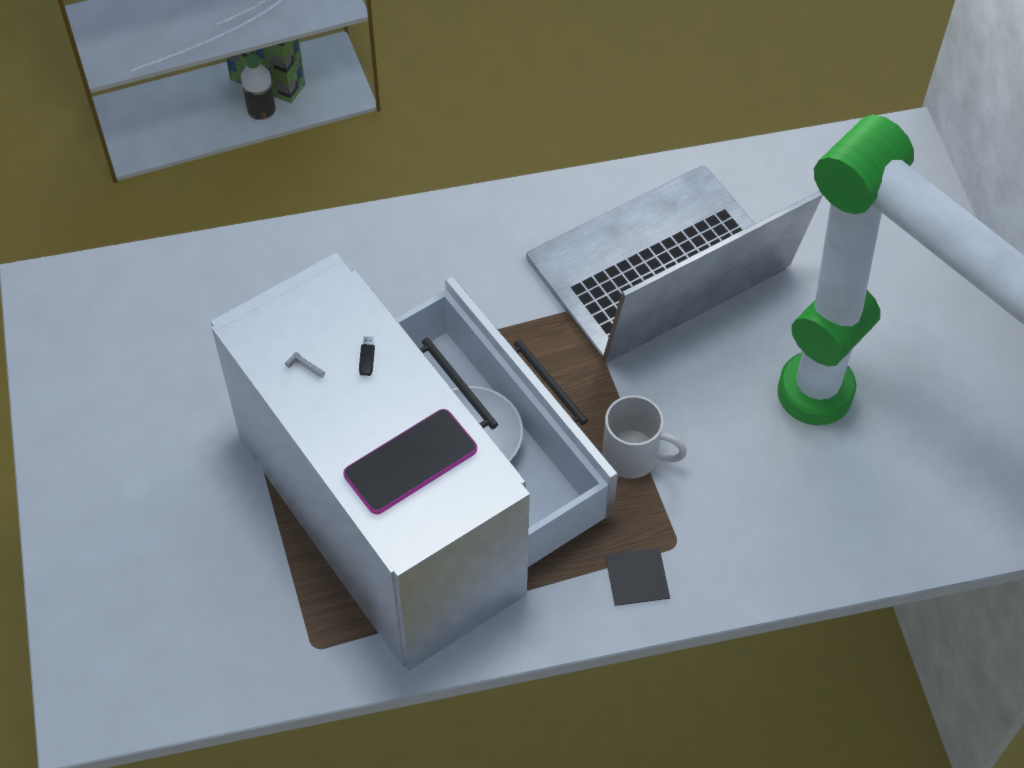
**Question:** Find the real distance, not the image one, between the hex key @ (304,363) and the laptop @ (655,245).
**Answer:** 0.64 metres

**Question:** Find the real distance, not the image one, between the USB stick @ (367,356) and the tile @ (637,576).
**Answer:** 0.46 metres

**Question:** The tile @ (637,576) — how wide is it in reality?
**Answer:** 0.07 metres

